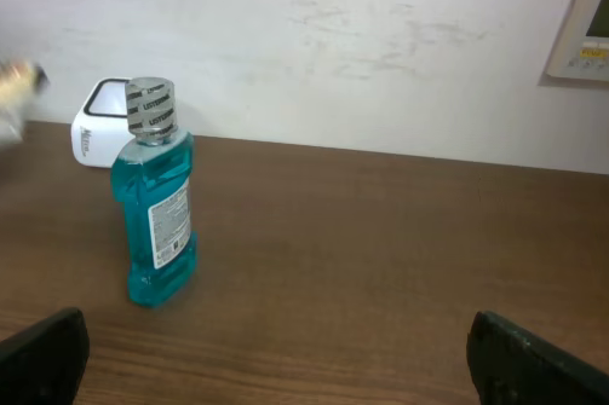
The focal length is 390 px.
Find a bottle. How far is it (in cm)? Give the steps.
Position in the image: (154, 162)
Edge pixels: (113, 193), (188, 191)
Span in pixels = √((188 − 113)² + (193 − 191)²) = 75 px
Actual span ≈ 5.5 cm
Depth = focal length × actual span ÷ span in pixels = 390 × 5.5 ÷ 75 = 28.6 cm
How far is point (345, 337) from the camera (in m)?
0.304
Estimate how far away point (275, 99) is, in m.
0.601
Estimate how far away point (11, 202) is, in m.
0.438
